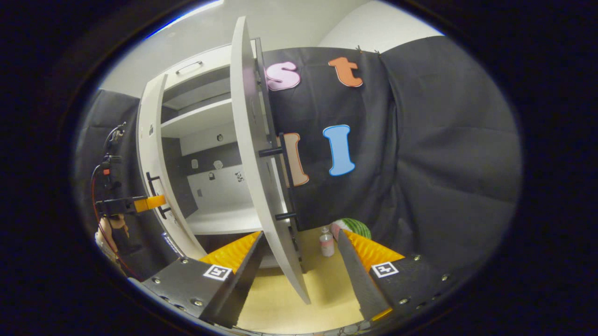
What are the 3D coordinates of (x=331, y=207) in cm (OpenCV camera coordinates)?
(16.3, 21.2, 75.6)

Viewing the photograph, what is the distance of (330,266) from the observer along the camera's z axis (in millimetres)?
479

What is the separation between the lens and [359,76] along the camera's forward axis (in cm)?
60.9

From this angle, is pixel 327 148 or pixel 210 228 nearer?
pixel 210 228

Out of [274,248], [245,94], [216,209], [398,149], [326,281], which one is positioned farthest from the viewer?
[398,149]

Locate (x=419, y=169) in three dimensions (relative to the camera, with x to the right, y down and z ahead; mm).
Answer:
(563, -15, 538)

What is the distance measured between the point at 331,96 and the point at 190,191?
84.8 cm

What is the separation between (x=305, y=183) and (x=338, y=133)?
0.317m

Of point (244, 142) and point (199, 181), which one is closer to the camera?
point (244, 142)

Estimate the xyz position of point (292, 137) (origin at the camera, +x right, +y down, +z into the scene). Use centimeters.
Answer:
(-3.5, -17.5, 65.2)

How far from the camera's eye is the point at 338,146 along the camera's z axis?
27.03 inches

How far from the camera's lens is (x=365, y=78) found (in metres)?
0.606

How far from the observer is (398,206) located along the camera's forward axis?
0.723 m

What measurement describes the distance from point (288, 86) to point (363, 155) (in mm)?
539

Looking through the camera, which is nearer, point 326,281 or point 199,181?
point 326,281

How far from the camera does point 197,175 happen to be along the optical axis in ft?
1.848

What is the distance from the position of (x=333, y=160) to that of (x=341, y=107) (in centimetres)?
30.6

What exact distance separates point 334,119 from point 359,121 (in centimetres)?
12.7

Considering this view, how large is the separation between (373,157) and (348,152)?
0.136m

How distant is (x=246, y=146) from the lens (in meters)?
0.135

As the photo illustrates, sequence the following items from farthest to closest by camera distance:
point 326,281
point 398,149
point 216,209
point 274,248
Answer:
point 398,149
point 216,209
point 326,281
point 274,248

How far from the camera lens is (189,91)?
365mm

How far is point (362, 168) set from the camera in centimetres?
70.9
